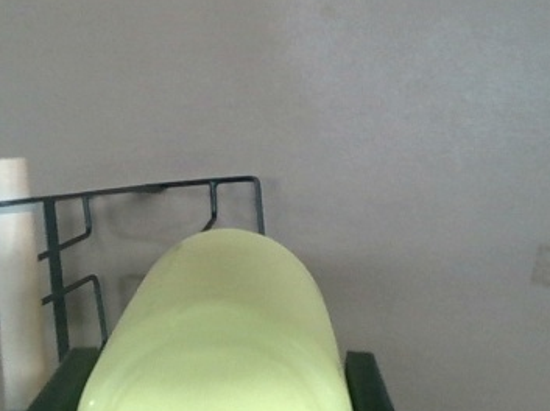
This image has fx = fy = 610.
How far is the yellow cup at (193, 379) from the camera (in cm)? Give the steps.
Physical size ≈ 5.4 cm
Edge pixels: (89, 379), (343, 379)
Size in pixels = 343 − 89 = 254 px
Distance from the camera = focal length × physical size / size in pixels = 610 × 5.4 / 254 = 13.0 cm
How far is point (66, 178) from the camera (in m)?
0.372
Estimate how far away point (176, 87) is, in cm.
36.7
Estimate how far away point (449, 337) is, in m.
0.347
